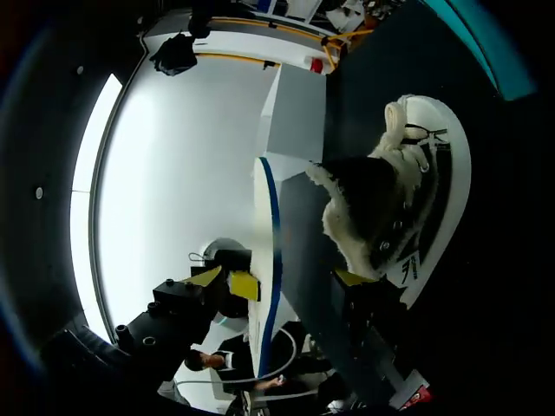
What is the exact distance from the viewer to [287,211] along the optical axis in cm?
66.1

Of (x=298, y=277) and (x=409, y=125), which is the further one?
(x=298, y=277)

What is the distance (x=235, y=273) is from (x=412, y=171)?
0.192m

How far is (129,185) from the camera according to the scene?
1.324 m

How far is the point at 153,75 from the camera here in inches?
52.93

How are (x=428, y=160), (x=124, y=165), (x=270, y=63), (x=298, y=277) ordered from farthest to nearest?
(x=124, y=165) > (x=270, y=63) > (x=298, y=277) > (x=428, y=160)

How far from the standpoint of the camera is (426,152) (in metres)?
0.106

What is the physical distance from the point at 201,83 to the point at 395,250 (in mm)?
2066

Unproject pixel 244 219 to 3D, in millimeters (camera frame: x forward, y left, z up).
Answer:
(1557, 287, -114)

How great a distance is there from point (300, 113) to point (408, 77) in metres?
0.292

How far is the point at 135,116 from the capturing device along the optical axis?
1.319 meters

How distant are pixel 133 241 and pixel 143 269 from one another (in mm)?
291

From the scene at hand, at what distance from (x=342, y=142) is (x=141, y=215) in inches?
68.32

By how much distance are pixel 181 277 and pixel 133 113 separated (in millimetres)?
1765

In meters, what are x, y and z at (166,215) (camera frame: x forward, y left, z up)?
(1.410, 0.984, -0.079)

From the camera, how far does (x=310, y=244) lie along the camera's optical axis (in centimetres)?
43.7

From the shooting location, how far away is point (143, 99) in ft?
4.366

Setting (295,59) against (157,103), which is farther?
(295,59)

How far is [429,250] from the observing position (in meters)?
0.116

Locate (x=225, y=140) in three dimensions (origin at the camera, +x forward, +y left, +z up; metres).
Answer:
(1.520, 0.476, 0.585)

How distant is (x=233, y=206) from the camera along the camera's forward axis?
60.50 inches

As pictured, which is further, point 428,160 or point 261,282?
point 261,282

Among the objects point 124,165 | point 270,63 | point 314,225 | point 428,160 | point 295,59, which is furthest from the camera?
point 295,59
